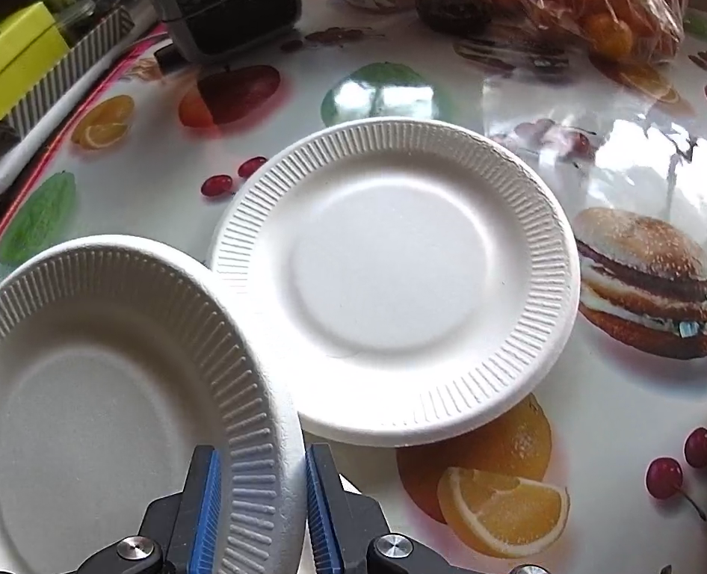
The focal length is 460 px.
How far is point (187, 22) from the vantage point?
0.988 ft

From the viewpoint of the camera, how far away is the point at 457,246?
0.710 feet

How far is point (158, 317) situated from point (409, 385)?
0.330 feet

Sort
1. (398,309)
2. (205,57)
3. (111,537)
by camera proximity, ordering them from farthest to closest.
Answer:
(205,57)
(398,309)
(111,537)

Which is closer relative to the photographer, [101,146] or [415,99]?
[415,99]

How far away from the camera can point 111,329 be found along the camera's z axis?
0.468 feet

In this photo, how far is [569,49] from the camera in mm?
310

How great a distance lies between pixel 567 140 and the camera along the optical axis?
255mm

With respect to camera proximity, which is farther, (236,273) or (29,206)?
(29,206)

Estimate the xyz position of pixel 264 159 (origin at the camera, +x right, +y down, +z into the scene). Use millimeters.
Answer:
(-53, -80, 276)

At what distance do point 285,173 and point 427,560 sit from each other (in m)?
0.209

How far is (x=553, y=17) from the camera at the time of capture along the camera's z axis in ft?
0.971

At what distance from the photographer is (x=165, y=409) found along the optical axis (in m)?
0.132

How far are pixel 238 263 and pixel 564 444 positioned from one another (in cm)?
17.0

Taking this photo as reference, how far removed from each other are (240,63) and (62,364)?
0.300 meters

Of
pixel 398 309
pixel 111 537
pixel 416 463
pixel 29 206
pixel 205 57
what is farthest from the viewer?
pixel 205 57

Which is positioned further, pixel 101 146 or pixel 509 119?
pixel 101 146

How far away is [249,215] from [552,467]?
7.30 inches

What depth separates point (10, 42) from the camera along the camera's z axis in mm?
354

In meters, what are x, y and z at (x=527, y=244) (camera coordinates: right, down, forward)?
(0.082, -0.021, 0.206)

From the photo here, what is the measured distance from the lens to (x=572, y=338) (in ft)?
0.626

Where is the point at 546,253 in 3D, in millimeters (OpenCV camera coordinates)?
(89, -17, 198)

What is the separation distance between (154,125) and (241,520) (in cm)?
31.2
